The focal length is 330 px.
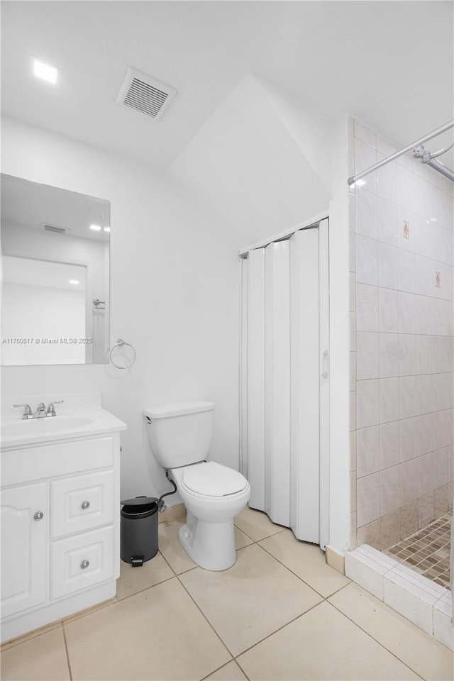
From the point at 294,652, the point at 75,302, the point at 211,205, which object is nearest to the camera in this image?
the point at 294,652

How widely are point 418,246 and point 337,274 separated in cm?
80

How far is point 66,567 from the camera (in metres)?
1.41

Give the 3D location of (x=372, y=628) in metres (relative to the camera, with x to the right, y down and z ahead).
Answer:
(0.61, 1.20, 1.39)

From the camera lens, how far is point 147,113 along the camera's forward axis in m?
1.74

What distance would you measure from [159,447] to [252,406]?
72 cm

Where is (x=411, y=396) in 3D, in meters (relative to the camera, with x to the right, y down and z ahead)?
(1.16, 0.35, 2.09)

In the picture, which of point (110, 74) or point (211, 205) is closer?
point (110, 74)

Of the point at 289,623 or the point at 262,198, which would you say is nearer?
the point at 289,623

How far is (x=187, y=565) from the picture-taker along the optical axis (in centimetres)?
178

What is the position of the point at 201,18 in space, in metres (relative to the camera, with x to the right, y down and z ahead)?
(-0.09, -1.21, 1.25)

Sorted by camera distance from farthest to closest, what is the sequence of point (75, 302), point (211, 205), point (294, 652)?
point (211, 205)
point (75, 302)
point (294, 652)

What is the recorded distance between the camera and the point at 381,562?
1612 mm

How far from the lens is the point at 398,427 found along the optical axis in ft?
6.55

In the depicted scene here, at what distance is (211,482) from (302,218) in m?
1.60

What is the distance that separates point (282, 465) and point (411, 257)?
1.57m

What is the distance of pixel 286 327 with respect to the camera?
84.2 inches

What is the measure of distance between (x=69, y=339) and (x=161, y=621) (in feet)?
4.67

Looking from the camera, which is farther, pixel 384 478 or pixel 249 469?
pixel 249 469

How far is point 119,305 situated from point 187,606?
159 centimetres

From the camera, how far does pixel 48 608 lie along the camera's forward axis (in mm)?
1386

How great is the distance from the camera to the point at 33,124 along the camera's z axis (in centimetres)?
179

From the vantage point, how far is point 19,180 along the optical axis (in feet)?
5.81
